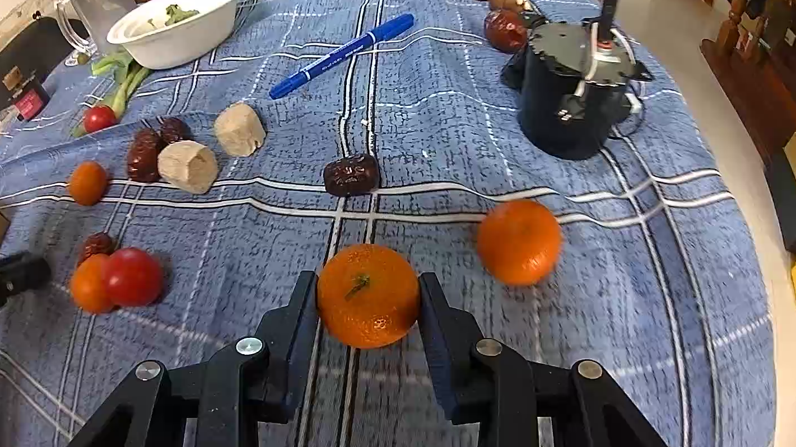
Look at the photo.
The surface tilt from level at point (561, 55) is 7°.
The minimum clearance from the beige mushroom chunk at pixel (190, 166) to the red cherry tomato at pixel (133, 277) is 45 millimetres.
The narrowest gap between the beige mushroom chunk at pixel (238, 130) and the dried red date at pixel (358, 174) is 56 millimetres.
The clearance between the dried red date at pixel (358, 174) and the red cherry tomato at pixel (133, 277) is 90 millimetres.
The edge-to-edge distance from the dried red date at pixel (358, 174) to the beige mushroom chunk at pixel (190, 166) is 67 millimetres.
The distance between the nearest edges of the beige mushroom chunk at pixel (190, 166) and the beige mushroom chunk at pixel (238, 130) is 10 millimetres.
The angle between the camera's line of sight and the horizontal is 59°.
